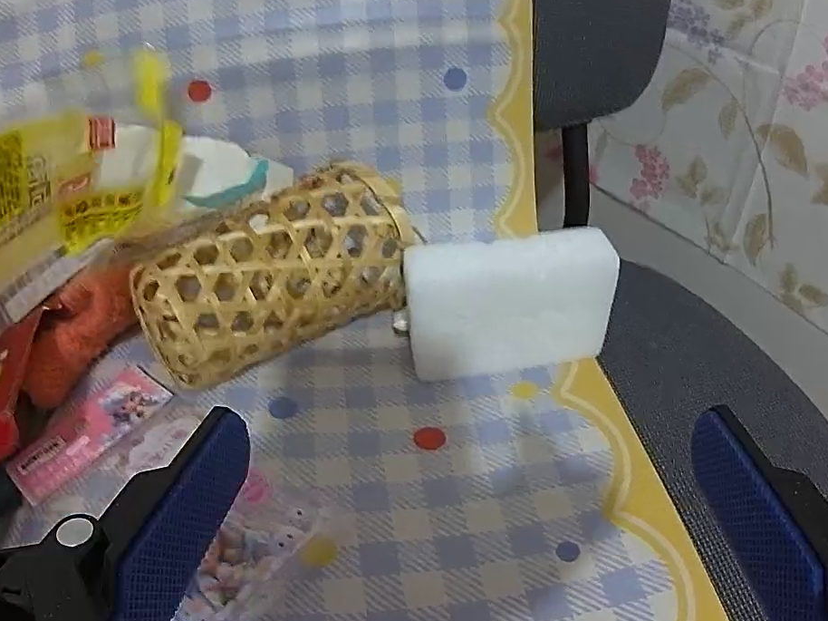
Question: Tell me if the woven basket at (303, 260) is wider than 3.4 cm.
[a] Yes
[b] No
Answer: a

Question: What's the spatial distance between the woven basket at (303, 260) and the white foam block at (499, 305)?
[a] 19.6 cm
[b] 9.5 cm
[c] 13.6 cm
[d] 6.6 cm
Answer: b

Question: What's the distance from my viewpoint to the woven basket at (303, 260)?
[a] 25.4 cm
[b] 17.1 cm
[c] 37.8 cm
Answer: a

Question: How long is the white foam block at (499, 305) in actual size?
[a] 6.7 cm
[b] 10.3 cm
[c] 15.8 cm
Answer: b

